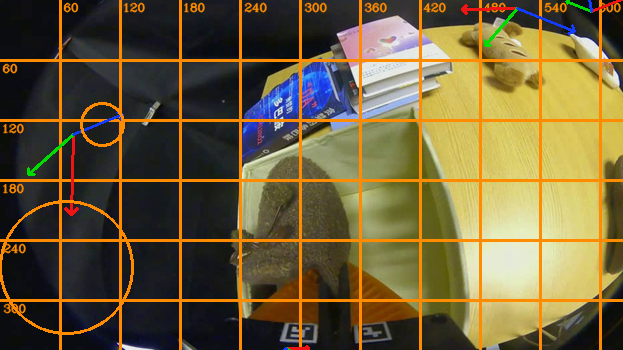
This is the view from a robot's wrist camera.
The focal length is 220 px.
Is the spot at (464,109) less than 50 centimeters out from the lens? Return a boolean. True
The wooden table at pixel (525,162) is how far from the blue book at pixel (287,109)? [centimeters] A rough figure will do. 45 centimeters
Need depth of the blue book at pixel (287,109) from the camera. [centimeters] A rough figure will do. 43 centimeters
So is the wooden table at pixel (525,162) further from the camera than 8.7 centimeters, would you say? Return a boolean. True
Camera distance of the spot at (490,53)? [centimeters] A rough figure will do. 25 centimeters
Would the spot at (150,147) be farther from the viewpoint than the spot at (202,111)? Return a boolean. False
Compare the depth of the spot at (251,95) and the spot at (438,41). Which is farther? The spot at (251,95)
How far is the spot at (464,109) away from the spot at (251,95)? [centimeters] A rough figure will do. 77 centimeters
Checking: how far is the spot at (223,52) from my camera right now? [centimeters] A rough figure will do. 60 centimeters
